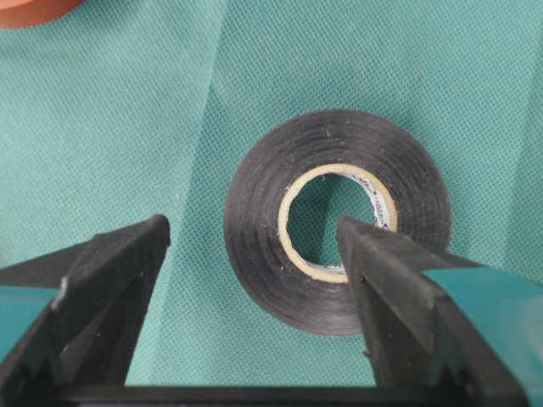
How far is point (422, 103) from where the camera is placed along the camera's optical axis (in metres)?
0.188

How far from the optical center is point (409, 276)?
0.101 meters

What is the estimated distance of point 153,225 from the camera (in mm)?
143

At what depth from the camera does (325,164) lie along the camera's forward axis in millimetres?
171

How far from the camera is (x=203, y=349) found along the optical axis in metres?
0.187

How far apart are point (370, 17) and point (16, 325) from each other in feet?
0.501

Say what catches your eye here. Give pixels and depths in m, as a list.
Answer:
- black roll [255, 219]: 0.169 m

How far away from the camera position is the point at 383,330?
0.125 metres

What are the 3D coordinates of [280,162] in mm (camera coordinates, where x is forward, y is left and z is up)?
(170, -4, 15)

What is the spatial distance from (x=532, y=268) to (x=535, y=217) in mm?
18

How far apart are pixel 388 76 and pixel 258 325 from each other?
9.5 centimetres

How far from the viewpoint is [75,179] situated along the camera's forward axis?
18.4 cm

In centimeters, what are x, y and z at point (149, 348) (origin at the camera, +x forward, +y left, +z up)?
(18.6, 4.0, -4.6)

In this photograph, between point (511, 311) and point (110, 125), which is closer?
point (511, 311)

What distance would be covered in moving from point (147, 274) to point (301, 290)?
2.01 inches

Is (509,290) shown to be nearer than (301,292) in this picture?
Yes

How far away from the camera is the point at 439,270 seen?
102mm
